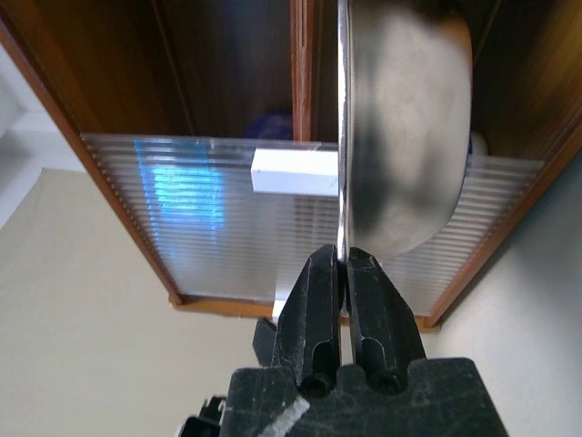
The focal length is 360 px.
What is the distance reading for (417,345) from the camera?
0.073 m

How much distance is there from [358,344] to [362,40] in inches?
3.22

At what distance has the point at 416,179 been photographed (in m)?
0.111

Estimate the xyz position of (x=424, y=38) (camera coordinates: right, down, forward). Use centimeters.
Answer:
(4.7, -6.1, 11.9)

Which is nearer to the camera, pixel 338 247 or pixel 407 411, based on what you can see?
pixel 407 411

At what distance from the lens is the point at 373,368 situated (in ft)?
0.220

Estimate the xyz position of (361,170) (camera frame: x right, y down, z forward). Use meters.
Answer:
(0.023, -0.014, 0.108)

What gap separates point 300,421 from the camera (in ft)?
0.184

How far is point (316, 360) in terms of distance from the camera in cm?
6.8

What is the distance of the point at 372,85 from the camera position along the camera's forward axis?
99 mm

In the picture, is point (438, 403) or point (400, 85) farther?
point (400, 85)

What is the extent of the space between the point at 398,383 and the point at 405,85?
0.081 m

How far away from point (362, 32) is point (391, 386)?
93 mm

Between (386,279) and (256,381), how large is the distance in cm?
4.4

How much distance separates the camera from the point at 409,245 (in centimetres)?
14.9

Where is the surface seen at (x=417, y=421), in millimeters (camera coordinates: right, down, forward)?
(20, 31, 54)

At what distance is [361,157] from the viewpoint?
0.347 ft

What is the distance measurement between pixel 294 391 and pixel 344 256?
0.050m

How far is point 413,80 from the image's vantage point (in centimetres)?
10.4
